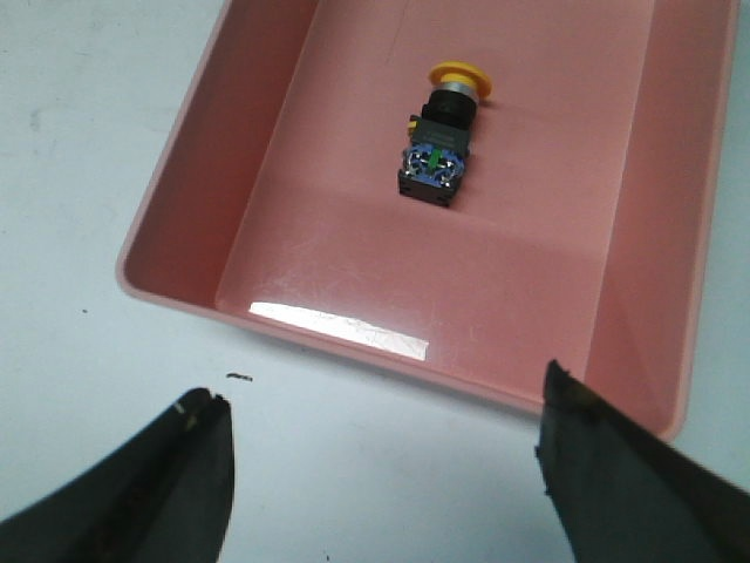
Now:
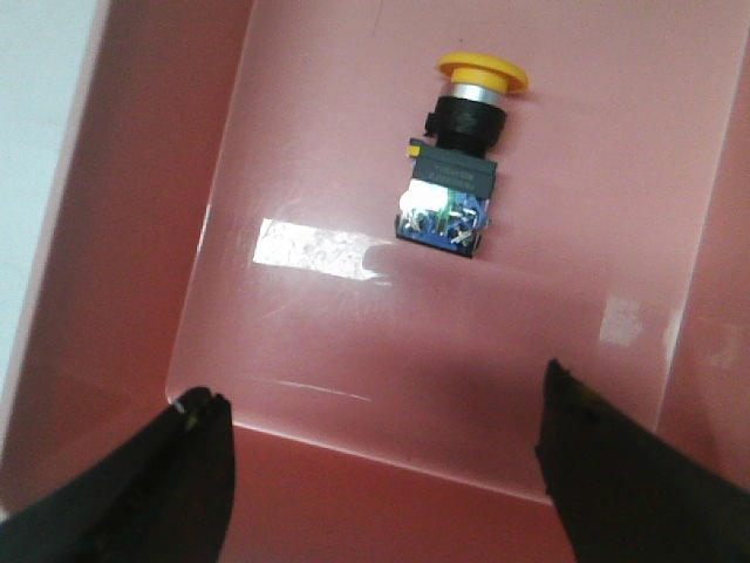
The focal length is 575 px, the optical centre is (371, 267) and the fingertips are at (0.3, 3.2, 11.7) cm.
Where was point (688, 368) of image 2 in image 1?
[613, 297]
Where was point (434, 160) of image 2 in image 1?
[427, 128]
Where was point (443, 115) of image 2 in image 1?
[434, 103]
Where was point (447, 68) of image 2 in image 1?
[437, 76]
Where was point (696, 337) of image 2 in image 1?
[618, 274]
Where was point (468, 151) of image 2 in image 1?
[451, 124]
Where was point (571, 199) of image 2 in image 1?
[523, 174]
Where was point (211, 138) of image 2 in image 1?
[269, 120]
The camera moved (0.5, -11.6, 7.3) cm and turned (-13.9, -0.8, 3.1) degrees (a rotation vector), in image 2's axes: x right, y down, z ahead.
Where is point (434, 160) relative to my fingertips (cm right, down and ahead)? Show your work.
Match in image 1: (427, 128)
Lens distortion: small
With the camera's turn undone = (427, 128) rotated by (13.9, 0.8, -3.1) degrees = (429, -36)
Shift in y = -36 - 160 = -196 px
Pixels from centre = -36 - 267 = -303 px
Depth = (focal length · move down - pixels from centre · move ahead) / shift = (575 · (-11.6) - (-303) · 7.3) / (-196) = (-6670 - (-2211.9)) / (-196) = -4458.1 / (-196) = 22.7 cm
Right of the camera = (x - centre x) · depth / focal length = (434 - 371) · 22.7 / 575 = 2.5 cm
Down from the camera = (y - centre y) · depth / focal length = (160 - 267) · 22.7 / 575 = -4.2 cm
From the fingertips = (right, down, depth) - fingertips = (2.5, -4.2, 22.7) - (0.3, 3.2, 11.7) = (2.2, -7.4, 11.0) cm
Between the fingers? no
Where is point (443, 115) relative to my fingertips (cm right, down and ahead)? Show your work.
Match in image 1: (434, 103)
Lens distortion: small
With the camera's turn undone = (434, 103) rotated by (13.9, 0.8, -3.1) degrees = (435, -67)
Shift in y = -67 - 115 = -182 px
Pixels from centre = -67 - 267 = -334 px
Depth = (focal length · move down - pixels from centre · move ahead) / shift = (575 · (-11.6) - (-334) · 7.3) / (-182) = (-6670 - (-2438.2)) / (-182) = -4231.8 / (-182) = 23.3 cm
Right of the camera = (x - centre x) · depth / focal length = (443 - 371) · 23.3 / 575 = 2.9 cm
Down from the camera = (y - centre y) · depth / focal length = (115 - 267) · 23.3 / 575 = -6.2 cm
From the fingertips = (right, down, depth) - fingertips = (2.9, -6.2, 23.3) - (0.3, 3.2, 11.7) = (2.6, -9.4, 11.6) cm
Between the fingers? no
